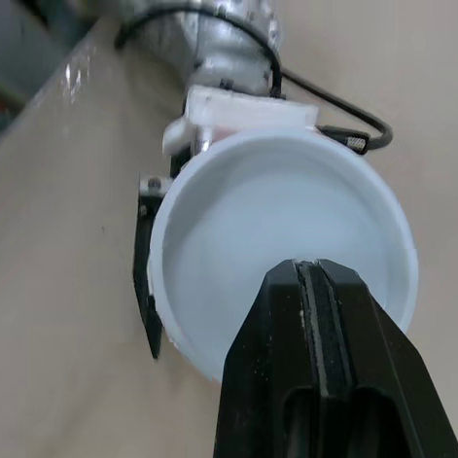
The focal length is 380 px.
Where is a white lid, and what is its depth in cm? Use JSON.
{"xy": [283, 243], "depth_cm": 10.7}
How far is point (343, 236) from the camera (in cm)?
10.7
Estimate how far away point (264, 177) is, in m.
0.10
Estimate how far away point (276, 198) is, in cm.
10.5
